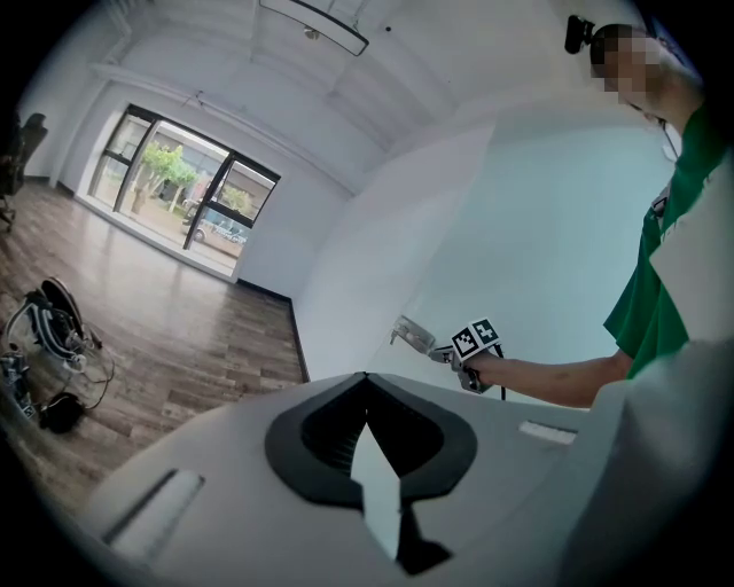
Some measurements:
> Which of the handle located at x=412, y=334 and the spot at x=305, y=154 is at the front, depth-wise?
the handle located at x=412, y=334
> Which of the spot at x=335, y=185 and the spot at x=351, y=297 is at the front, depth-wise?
the spot at x=351, y=297
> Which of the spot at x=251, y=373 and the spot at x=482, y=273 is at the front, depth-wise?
the spot at x=482, y=273
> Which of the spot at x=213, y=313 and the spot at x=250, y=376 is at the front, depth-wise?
the spot at x=250, y=376
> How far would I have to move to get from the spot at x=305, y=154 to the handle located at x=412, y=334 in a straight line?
about 100.3 in
